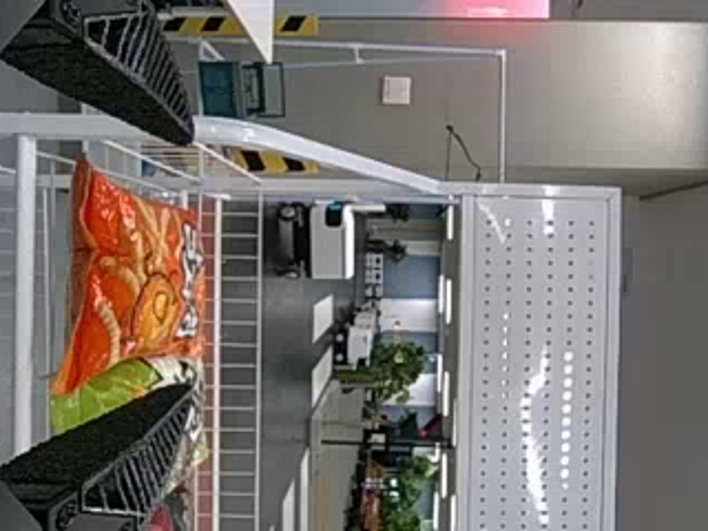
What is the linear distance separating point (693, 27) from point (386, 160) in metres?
1.499

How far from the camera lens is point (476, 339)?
0.576 meters

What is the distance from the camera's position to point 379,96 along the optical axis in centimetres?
220.0

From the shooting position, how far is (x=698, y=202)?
227.5 cm

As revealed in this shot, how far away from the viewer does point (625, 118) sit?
2075 millimetres

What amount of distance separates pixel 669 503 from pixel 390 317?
1062.8 cm

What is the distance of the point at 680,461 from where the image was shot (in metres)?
2.358

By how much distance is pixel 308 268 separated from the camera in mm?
5031

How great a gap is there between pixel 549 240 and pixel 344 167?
288mm

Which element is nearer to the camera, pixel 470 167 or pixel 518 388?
pixel 518 388

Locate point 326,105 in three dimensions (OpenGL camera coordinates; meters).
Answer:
(-0.125, 0.746, -2.234)

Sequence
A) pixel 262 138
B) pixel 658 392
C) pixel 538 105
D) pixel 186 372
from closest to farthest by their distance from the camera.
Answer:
pixel 262 138 < pixel 186 372 < pixel 538 105 < pixel 658 392

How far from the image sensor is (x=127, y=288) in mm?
384

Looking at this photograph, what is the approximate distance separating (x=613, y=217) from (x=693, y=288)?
2.222 meters

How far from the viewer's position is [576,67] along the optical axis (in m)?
2.093

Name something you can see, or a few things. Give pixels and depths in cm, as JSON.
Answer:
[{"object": "white wheeled machine", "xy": [330, 240], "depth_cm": 473.8}]

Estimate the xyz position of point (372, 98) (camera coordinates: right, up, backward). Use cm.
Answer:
(8.9, 77.1, -220.4)

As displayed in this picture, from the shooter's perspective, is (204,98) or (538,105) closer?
(204,98)
